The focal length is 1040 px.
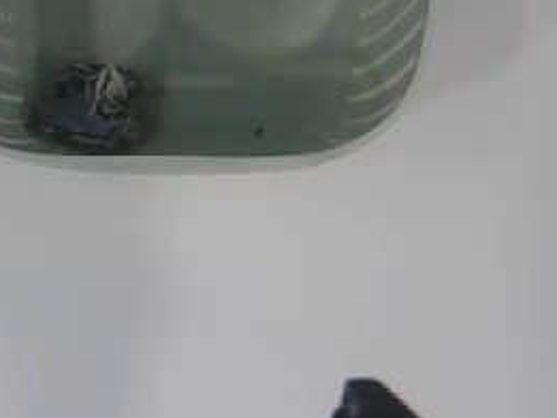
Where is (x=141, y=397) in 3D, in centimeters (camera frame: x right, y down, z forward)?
(-5.0, 6.9, 38.1)

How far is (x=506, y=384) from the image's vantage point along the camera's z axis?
385mm

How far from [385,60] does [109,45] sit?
0.107 m

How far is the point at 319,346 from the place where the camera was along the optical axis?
1.261 ft

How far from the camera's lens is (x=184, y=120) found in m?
0.391

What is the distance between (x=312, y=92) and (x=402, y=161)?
0.041m

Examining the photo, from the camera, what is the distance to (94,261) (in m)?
0.386

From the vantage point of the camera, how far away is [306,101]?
393 mm

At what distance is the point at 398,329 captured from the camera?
0.386 m

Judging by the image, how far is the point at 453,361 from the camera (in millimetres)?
385

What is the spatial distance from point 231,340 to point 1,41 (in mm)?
139

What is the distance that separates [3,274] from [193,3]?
126 mm

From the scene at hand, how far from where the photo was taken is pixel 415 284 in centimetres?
38.8

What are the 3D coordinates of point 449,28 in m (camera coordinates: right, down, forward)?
(0.062, -0.067, 0.401)

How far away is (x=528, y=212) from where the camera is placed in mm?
392

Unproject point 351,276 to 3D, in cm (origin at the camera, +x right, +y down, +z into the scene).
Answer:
(2.6, 2.4, 38.8)
